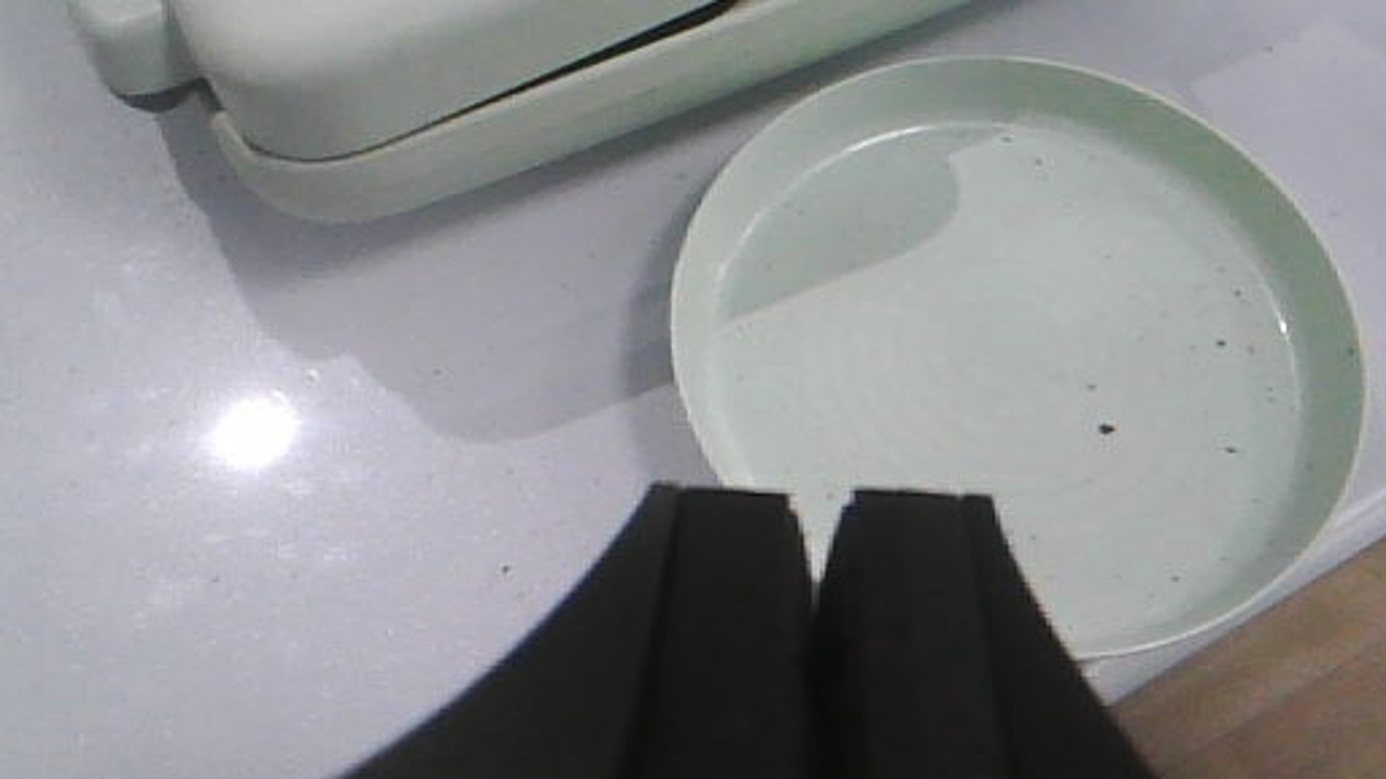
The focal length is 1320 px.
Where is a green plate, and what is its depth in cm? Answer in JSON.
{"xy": [977, 276], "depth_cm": 37.8}
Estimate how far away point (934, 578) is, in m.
0.097
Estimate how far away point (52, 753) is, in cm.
30.1
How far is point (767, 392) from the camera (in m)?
0.354
